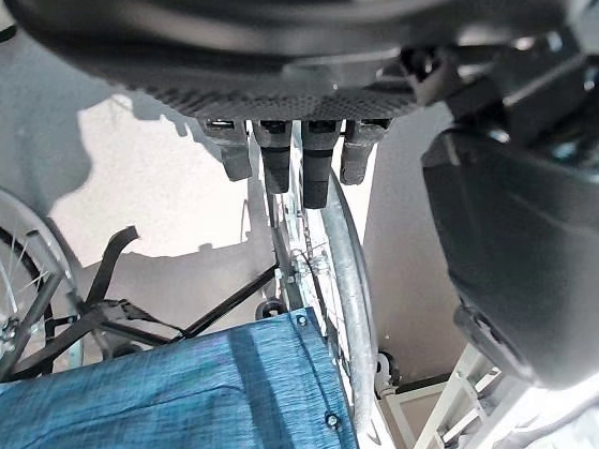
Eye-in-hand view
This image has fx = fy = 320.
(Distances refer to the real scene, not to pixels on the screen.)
line length the spot at column 137, row 176 to the spot at column 40, row 210 ... 210 millimeters
the spot at column 137, row 176 depth ... 677 millimeters
the spot at column 468, row 308 camera range ... 76 millimeters
the spot at column 132, row 347 → the spot at column 135, row 148 length ... 390 millimeters
the spot at column 227, row 375 depth from viewpoint ... 418 millimeters
